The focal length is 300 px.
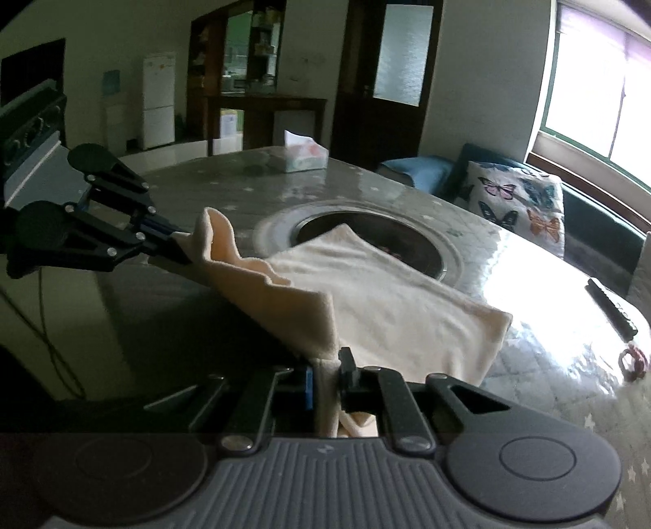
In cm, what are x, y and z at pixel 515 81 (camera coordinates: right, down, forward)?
(124.5, -131.8, 136.1)

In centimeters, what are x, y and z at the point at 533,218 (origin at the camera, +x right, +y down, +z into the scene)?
(109.8, -33.4, 129.9)

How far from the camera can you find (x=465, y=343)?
0.26 meters

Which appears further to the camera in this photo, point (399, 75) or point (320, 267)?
point (399, 75)

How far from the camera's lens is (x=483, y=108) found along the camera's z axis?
1604 millimetres

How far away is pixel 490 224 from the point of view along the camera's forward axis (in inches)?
24.23

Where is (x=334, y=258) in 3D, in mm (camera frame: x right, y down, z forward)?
(11, -30, 384)

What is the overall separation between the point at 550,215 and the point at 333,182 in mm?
1348

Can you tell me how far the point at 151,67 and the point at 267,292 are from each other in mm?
4645

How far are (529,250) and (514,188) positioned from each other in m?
1.13

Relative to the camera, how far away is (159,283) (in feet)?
1.08

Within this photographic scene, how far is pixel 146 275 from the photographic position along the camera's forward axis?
0.34 m

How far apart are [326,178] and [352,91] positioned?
7.308 ft

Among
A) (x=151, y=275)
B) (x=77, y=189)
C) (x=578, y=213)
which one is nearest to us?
(x=77, y=189)

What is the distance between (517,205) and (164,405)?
67.41 inches

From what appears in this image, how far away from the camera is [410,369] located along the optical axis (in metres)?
0.23

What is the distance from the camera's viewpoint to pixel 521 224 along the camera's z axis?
1.31 meters

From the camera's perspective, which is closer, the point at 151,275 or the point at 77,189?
the point at 77,189

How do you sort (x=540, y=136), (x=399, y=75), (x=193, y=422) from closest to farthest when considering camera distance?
(x=193, y=422)
(x=540, y=136)
(x=399, y=75)

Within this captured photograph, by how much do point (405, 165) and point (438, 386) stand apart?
1572 mm

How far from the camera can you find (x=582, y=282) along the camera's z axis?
46.5 centimetres

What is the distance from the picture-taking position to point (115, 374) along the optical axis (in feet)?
0.72

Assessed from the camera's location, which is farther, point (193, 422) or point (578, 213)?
point (578, 213)
